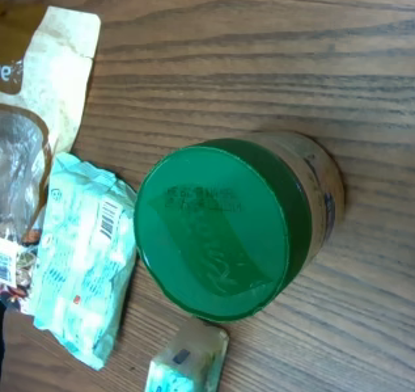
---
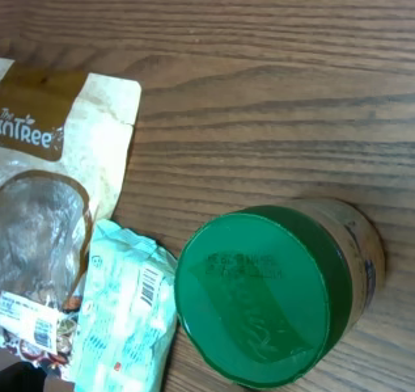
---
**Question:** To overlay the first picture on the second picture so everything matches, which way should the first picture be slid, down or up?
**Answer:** down

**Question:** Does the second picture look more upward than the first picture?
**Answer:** yes

